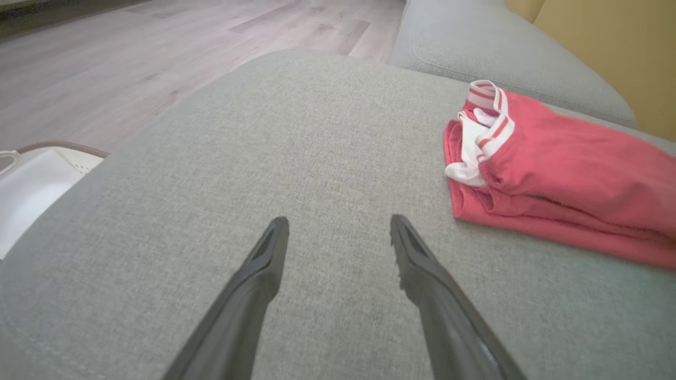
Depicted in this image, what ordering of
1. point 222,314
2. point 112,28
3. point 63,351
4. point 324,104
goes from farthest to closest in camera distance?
point 112,28 → point 324,104 → point 63,351 → point 222,314

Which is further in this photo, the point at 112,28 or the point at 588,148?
the point at 112,28

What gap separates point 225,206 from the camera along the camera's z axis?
0.178 m

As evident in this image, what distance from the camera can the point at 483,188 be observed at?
0.179m

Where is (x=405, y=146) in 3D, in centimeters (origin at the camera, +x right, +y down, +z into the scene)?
(6.1, -4.9, 23.3)

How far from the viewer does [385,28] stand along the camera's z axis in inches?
79.56

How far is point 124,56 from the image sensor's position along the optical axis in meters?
1.135

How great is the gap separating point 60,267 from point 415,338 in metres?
0.213

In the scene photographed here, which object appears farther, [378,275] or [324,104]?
[324,104]

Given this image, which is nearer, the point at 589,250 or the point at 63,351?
the point at 63,351

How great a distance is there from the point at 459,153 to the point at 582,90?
1.852ft

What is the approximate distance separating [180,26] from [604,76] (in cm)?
197.2

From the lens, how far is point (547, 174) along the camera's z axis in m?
0.163

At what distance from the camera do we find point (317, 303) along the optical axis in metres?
0.145

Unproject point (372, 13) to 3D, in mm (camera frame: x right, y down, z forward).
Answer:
(323, -1721, 2316)

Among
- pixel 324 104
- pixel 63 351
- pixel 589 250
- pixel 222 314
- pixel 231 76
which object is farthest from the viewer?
pixel 231 76

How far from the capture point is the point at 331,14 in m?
2.075

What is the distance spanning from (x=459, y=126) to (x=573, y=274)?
14.2cm

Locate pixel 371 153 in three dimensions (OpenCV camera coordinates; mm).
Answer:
(29, -41, 223)

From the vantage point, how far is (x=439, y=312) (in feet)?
0.227

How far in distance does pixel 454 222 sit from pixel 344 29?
2.046 m

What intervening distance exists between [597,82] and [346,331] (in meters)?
0.832

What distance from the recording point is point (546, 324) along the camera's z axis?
0.478 ft
